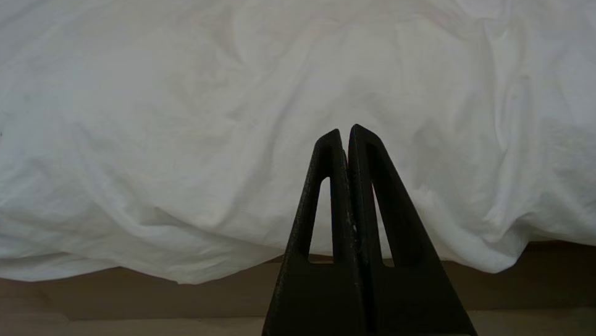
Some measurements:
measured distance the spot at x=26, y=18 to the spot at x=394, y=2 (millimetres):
532
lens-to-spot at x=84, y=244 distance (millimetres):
498
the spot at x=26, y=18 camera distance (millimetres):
595
